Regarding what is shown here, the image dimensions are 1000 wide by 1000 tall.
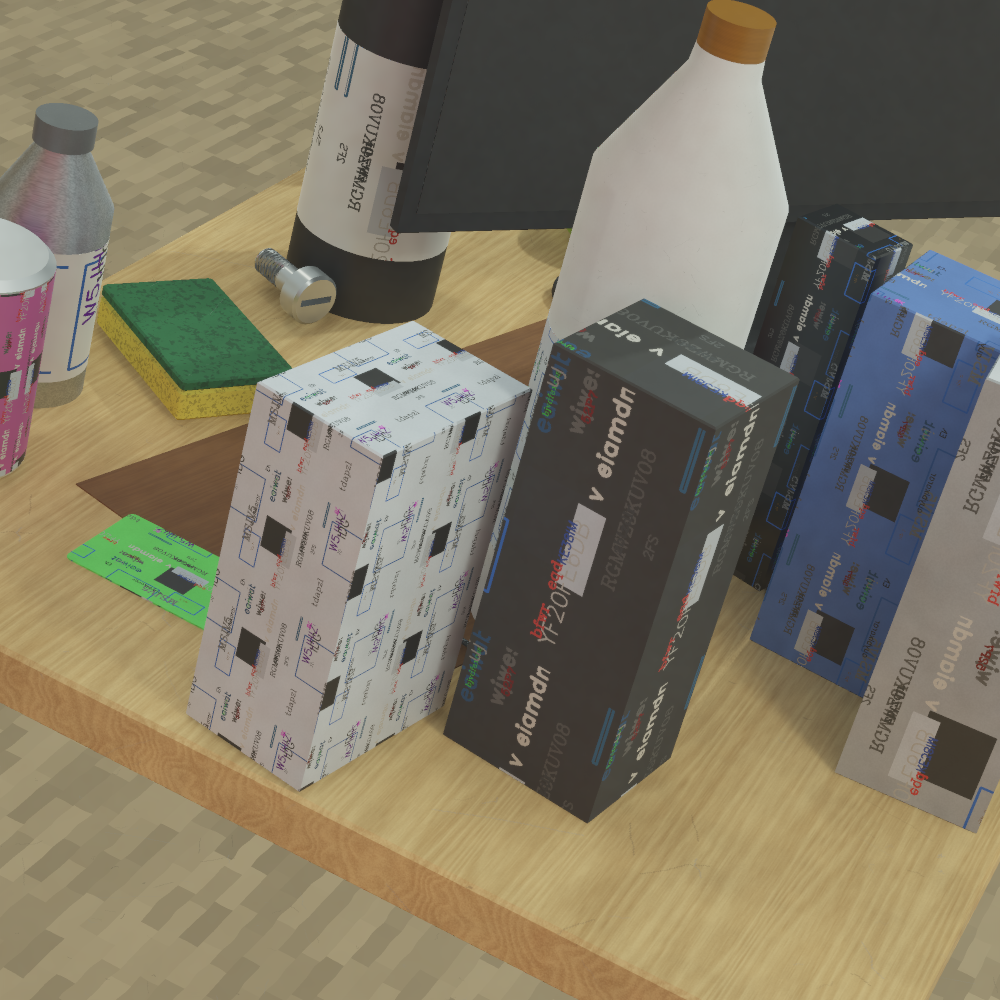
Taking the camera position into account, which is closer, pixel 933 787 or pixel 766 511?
pixel 933 787

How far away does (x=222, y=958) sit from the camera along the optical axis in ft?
7.704

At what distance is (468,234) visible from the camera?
155.6cm

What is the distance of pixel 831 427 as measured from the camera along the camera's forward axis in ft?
3.847

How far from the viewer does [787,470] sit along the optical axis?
124.4 centimetres

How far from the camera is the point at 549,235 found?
1.583m

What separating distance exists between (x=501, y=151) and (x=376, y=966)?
1.236m

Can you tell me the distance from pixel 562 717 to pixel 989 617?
192 mm

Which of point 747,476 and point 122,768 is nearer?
point 747,476

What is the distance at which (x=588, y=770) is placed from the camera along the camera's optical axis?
107.0 cm

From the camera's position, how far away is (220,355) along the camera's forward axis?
130.0 cm

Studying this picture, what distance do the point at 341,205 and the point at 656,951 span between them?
52.9 cm

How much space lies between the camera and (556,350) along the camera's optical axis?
1011 millimetres

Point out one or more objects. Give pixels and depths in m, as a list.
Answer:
- sponge (189, 345): 1.302 m
- bolt (298, 286): 1.388 m

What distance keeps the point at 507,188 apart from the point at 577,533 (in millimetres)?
359

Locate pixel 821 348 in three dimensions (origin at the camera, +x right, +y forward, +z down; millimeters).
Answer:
(154, 1212, -73)

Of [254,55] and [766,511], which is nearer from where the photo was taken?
[766,511]

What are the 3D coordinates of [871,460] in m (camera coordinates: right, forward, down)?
(0.171, 1.168, -0.018)
